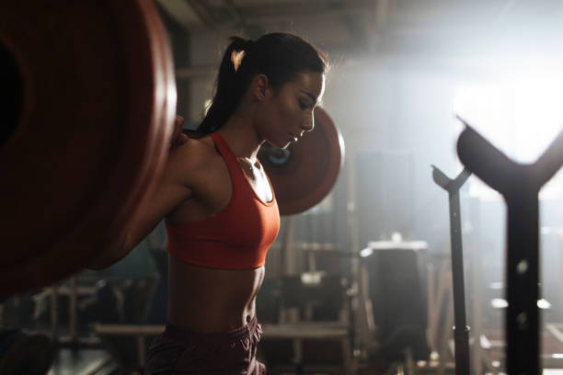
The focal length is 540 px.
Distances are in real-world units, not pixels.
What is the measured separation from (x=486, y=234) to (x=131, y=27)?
634 cm

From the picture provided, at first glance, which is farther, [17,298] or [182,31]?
[182,31]

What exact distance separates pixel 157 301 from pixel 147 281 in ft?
2.35

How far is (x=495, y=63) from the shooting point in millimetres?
6074

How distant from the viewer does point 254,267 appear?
3.42ft

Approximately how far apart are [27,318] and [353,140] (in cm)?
384

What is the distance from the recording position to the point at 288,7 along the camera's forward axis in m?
5.58

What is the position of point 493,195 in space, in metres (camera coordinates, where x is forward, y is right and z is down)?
(6.35, 2.48, 0.09)

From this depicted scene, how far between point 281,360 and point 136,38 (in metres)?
3.10

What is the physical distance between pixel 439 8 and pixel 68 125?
574 cm

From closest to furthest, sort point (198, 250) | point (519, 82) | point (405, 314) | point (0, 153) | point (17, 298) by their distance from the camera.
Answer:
1. point (0, 153)
2. point (198, 250)
3. point (405, 314)
4. point (17, 298)
5. point (519, 82)

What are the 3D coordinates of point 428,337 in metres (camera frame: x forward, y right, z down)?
(3.57, 0.96, 0.99)

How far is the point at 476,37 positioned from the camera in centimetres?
613

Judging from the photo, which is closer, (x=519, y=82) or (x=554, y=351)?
(x=554, y=351)

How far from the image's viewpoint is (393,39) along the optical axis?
6250 millimetres

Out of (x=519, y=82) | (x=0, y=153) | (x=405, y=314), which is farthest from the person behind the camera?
(x=519, y=82)

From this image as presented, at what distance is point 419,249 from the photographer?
4492 mm

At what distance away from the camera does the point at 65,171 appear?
52 cm

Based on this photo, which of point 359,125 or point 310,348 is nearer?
point 310,348

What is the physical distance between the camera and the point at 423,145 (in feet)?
20.7

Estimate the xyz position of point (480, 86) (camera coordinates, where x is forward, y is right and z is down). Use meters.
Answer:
(6.02, 2.21, -1.12)

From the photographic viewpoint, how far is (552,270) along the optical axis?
6.14 meters

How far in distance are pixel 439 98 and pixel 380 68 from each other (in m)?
0.77
